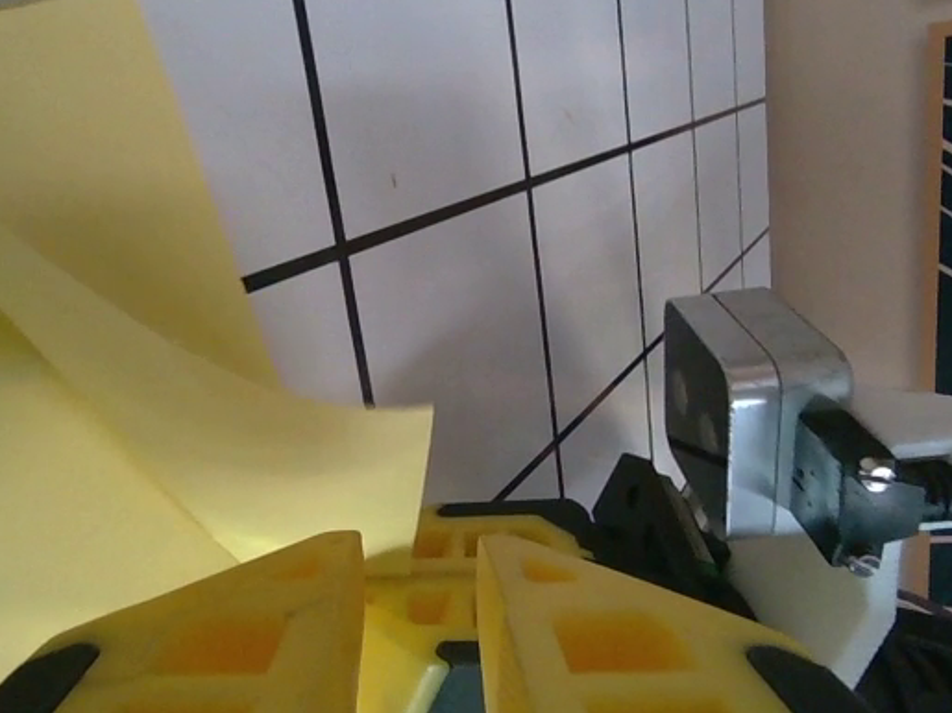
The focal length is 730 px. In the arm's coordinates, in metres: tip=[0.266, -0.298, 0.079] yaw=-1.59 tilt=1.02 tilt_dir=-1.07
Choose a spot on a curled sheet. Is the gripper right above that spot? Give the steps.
Curled sheet: pixel (60, 429)
Where the gripper would land: (111, 484)
Offset right in the image: about -0.010 m
Offset up in the image: about 0.012 m
Image right, in the arm's axes = (cos(yaw), sin(yaw)) = (cos(-1.59), sin(-1.59)) = (-0.019, -1.000)
Image up, in the arm's axes = (-sin(yaw), cos(yaw)) = (1.000, -0.019)
Move = offset right * image right + offset up * image up = -0.010 * (-0.019, -1.000) + 0.012 * (1.000, -0.019) = (0.012, 0.010) m
Target = tip + move = (0.266, -0.298) + (0.012, 0.010) = (0.278, -0.288) m
Length of the move = sqrt(0.012^2 + 0.010^2) = 0.016 m
Lined up (within 0.02 m)? 0.016 < 0.02, so yes
